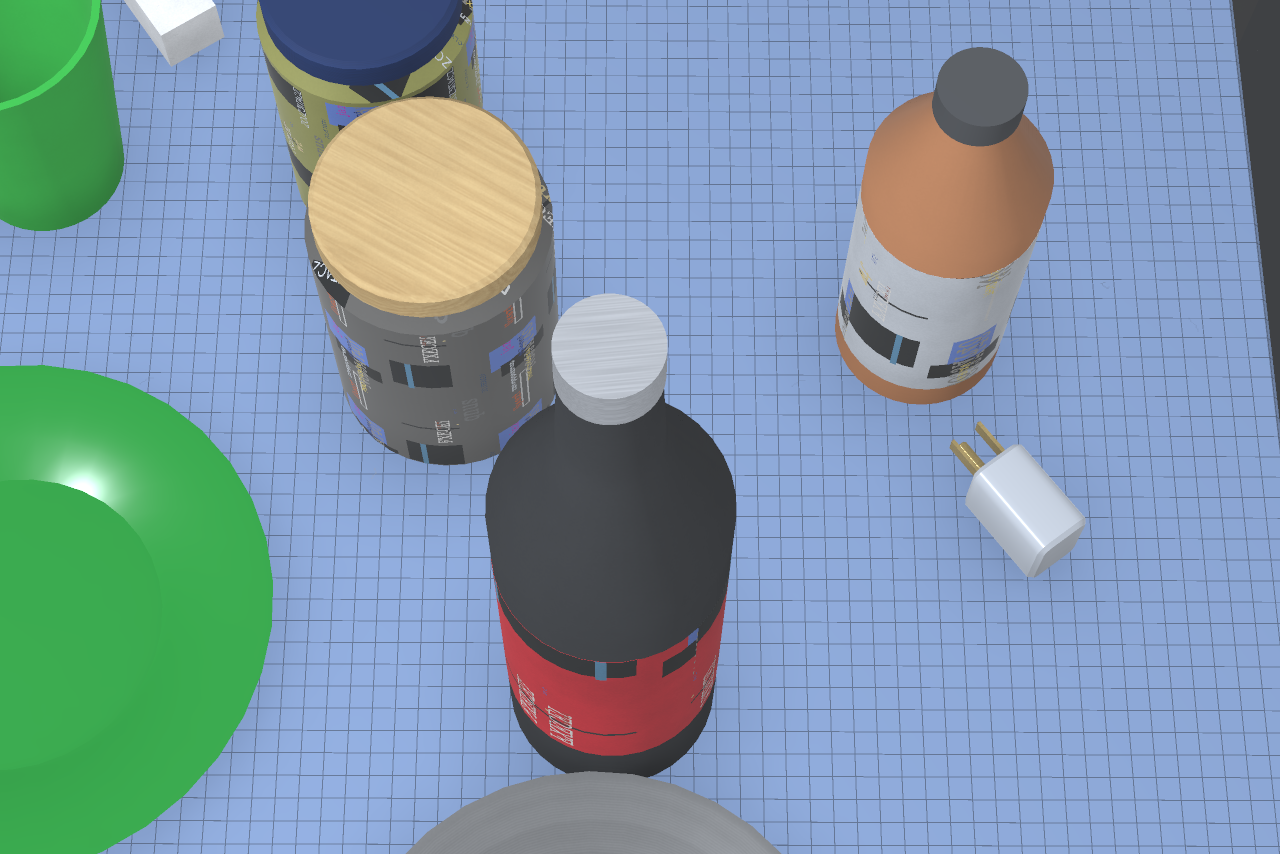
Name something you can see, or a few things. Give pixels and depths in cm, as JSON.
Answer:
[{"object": "bottle", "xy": [611, 552], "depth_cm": 68.2}]

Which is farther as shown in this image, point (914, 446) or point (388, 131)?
point (914, 446)

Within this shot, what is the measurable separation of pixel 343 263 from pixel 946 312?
219mm

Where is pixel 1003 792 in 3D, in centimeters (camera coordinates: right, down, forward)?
(13.4, 13.4, 87.5)

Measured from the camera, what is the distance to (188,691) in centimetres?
87.6

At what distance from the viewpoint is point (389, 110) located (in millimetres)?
820

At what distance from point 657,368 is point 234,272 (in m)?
0.39

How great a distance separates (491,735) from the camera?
88.2 cm

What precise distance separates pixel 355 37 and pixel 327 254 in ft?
0.28

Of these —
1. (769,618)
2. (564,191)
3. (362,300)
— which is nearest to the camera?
(362,300)

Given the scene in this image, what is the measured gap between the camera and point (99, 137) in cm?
92.0

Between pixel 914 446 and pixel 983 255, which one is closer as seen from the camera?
pixel 983 255

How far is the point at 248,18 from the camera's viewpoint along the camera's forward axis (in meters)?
1.00

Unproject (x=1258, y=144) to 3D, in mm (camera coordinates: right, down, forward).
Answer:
(401, -183, 1545)

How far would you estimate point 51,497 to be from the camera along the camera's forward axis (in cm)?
91.3

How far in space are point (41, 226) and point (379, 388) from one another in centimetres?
18.6

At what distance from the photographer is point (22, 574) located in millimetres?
901

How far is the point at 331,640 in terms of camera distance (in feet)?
2.94
